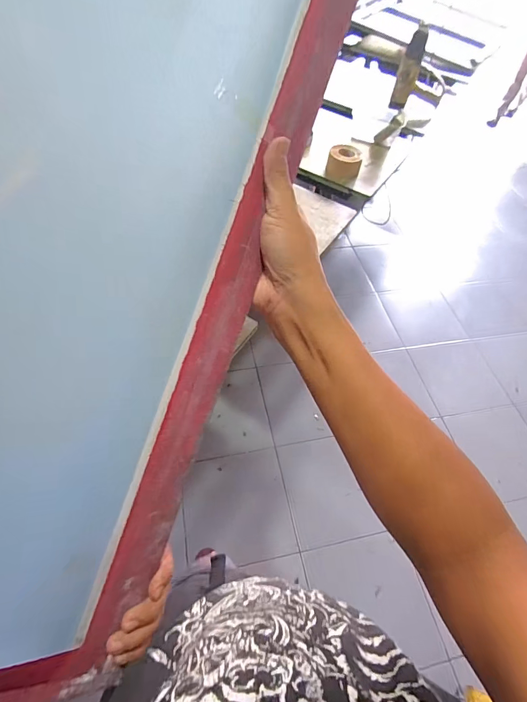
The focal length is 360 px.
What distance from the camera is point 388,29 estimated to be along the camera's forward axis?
179.7 centimetres

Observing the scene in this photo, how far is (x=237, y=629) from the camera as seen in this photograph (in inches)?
12.24

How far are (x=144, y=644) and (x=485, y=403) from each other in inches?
74.72

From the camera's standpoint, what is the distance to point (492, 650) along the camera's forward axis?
23.0cm

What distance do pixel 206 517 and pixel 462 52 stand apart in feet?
7.810

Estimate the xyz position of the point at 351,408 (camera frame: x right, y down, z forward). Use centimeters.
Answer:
(6.9, 4.5, 28.2)

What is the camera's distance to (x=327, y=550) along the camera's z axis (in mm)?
1309

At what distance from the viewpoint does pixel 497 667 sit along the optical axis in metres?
0.225

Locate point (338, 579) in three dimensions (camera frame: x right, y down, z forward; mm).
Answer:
(257, 791, 1253)

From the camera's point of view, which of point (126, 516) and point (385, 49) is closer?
point (126, 516)

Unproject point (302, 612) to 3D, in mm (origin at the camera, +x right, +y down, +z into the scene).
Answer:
(36, 241, 334)

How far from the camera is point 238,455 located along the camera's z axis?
1509mm

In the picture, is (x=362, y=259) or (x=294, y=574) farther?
(x=362, y=259)

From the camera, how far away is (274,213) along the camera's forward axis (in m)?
0.270

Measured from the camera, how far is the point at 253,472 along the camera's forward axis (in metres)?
1.485

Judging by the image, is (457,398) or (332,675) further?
(457,398)

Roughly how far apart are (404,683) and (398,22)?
2.498 meters

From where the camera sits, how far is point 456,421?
68.66 inches

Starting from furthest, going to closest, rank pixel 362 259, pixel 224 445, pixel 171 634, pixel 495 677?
pixel 362 259
pixel 224 445
pixel 171 634
pixel 495 677

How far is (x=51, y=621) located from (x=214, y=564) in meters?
0.338

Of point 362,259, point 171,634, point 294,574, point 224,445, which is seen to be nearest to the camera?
point 171,634

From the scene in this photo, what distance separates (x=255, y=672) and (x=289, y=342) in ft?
0.784

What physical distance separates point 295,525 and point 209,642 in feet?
3.861
